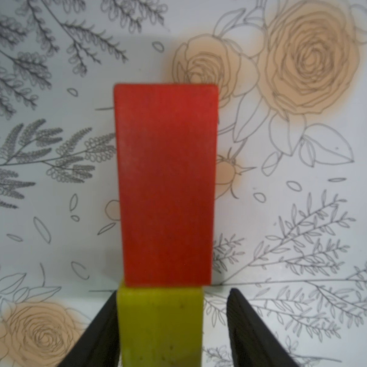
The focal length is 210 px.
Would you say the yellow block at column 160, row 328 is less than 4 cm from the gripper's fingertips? yes
